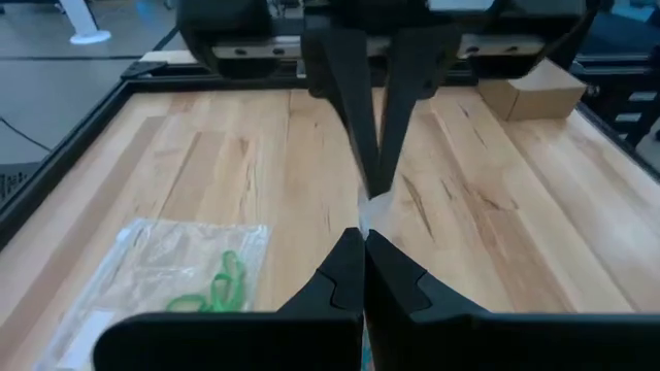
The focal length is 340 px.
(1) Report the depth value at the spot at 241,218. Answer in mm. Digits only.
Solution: 358
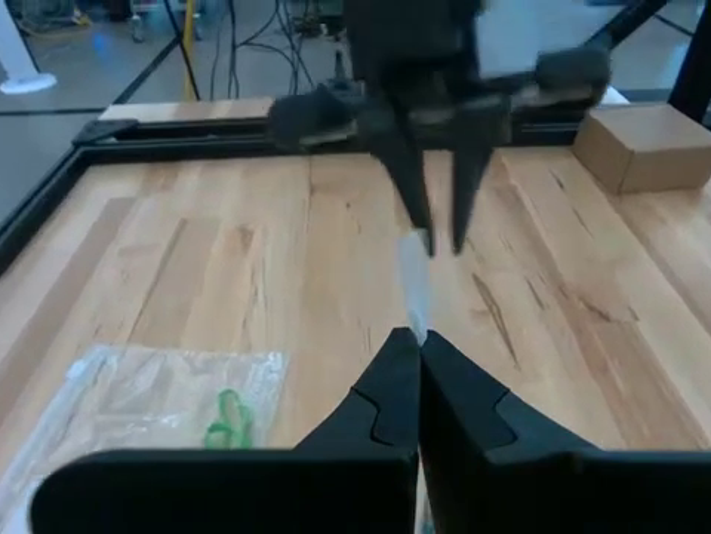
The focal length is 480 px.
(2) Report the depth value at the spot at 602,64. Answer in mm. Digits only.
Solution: 222
